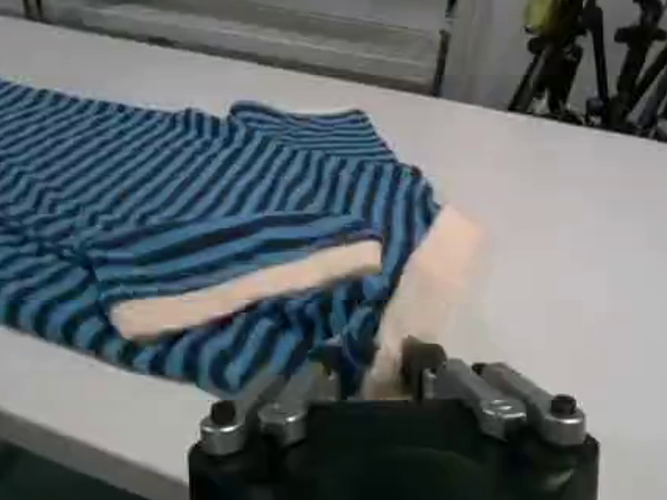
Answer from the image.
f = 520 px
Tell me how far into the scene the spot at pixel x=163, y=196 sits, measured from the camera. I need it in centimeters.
39.5 centimeters
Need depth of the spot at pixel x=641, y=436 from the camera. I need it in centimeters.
23.4 centimeters
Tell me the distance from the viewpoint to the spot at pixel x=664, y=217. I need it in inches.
17.0 inches
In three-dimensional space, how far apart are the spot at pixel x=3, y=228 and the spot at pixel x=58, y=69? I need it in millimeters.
390 millimeters
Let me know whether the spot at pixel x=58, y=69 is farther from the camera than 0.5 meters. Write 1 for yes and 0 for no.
1
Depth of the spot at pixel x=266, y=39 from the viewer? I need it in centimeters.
117.3 centimeters
